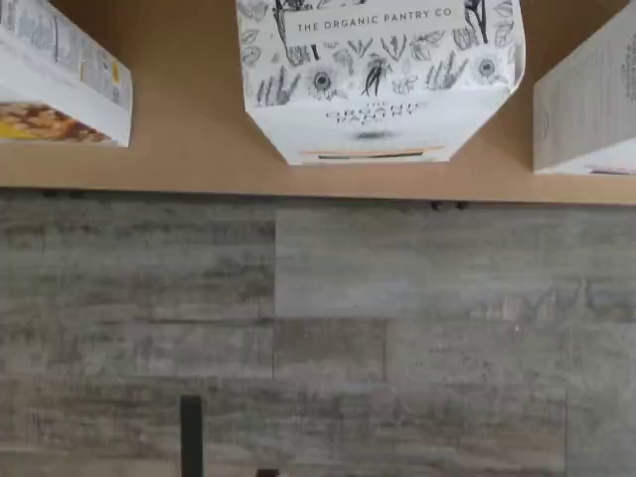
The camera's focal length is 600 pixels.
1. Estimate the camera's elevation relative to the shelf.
44.6 centimeters
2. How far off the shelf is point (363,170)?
0.0 centimeters
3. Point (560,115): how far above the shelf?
6.1 centimeters
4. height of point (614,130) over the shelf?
14.2 centimeters
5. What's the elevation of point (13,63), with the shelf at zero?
16.1 centimeters
